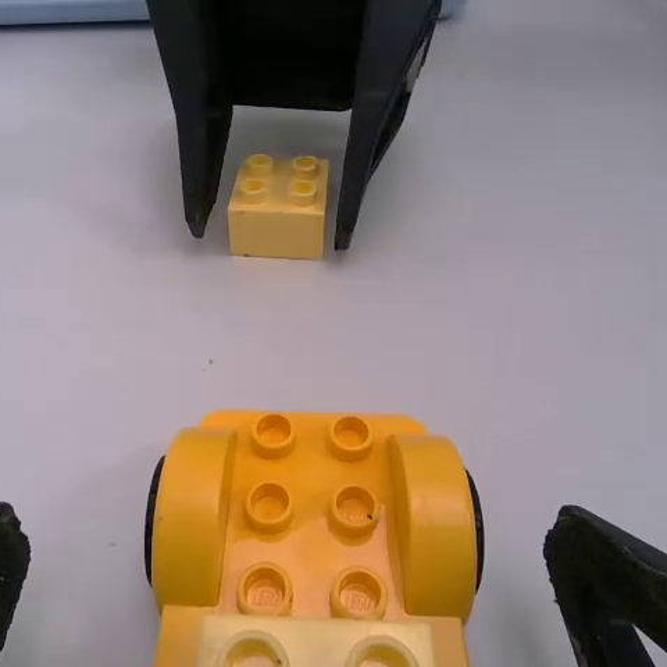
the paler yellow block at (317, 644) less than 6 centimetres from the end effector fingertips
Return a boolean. True
